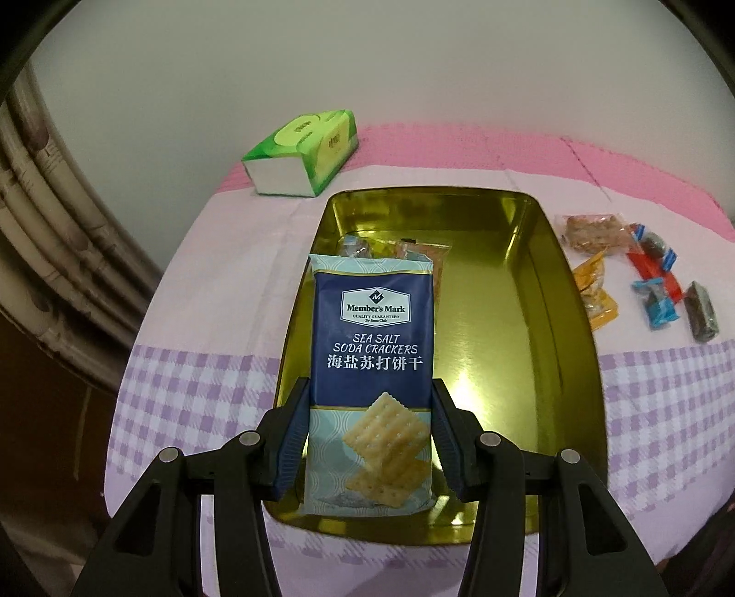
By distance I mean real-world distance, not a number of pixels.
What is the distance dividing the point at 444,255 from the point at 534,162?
0.828 feet

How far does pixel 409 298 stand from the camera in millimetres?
115

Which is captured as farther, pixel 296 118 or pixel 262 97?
pixel 262 97

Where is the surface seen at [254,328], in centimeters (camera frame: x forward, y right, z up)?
(21.9, -9.4, -1.4)

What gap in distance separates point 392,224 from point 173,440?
0.266m

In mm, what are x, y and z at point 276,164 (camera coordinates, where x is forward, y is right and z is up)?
(275, -104, 165)

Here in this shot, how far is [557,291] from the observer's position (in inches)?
6.65

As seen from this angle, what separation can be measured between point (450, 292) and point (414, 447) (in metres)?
0.136

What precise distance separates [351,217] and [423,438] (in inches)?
7.53

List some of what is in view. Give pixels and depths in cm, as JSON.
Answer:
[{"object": "tablecloth", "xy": [206, 391], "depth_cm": 19.3}, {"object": "gold tin tray", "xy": [570, 331], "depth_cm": 15.1}, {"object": "green tissue pack", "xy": [305, 152], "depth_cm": 25.8}, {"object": "blue soda cracker packet", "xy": [372, 367], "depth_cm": 10.9}]

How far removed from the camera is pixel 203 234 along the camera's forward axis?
304 mm

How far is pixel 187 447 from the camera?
17.0 cm

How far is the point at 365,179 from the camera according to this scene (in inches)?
12.10

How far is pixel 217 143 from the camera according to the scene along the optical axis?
412 mm

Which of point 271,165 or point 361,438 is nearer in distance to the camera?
point 361,438

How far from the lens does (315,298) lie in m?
0.117

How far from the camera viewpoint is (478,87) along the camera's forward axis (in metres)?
0.310

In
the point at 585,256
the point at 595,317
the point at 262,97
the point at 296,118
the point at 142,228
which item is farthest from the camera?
the point at 142,228
